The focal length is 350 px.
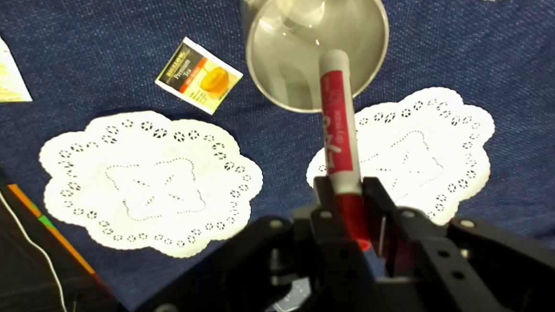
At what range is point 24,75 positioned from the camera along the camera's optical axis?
312mm

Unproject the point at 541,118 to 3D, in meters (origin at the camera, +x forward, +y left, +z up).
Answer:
(0.449, -0.341, 0.048)

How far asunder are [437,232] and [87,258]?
0.502 m

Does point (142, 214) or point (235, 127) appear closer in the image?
point (235, 127)

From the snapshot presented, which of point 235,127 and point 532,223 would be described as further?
point 532,223

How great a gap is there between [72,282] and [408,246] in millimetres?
2012

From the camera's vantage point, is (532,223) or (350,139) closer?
(350,139)

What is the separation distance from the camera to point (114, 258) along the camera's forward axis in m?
0.496

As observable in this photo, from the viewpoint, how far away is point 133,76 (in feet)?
1.079

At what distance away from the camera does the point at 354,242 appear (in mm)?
102

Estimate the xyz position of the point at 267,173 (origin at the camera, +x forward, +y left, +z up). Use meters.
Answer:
(0.437, 0.012, -0.022)

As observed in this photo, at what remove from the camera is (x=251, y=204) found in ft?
1.534

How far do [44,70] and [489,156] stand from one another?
532 millimetres

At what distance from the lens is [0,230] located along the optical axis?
1.426 metres

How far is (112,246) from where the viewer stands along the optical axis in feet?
1.565

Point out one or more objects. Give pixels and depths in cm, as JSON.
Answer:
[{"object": "marker", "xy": [339, 122], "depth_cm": 18.2}]

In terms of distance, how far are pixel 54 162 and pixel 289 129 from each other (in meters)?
0.254

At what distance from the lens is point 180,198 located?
1.446 feet
